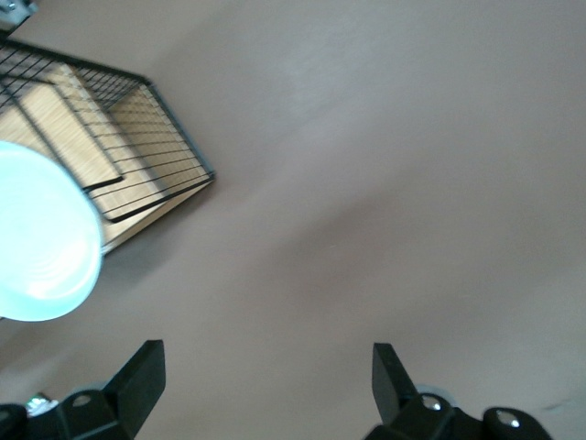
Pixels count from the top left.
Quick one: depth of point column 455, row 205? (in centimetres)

47.3 centimetres

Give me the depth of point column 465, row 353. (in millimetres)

524 millimetres

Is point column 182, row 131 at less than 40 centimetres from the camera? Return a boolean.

False

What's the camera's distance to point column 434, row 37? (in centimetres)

42.5 centimetres

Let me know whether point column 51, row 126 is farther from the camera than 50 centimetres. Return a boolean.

False

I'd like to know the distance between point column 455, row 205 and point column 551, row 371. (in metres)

0.295 metres

